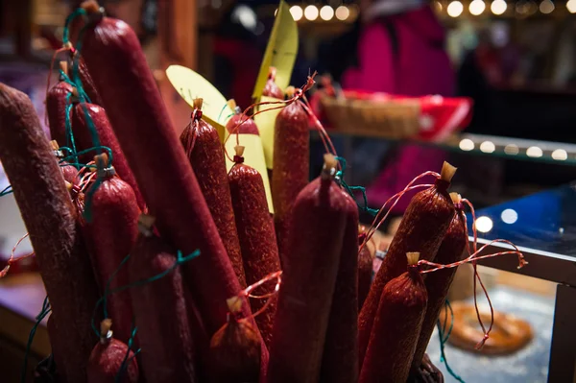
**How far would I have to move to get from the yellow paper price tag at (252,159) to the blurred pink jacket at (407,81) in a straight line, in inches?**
~68 inches.

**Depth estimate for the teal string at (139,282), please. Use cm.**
~68 centimeters.

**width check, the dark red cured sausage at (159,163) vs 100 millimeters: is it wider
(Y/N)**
N.

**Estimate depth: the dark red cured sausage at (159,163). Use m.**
~0.69 meters.

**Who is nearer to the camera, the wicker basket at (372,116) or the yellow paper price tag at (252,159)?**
The yellow paper price tag.

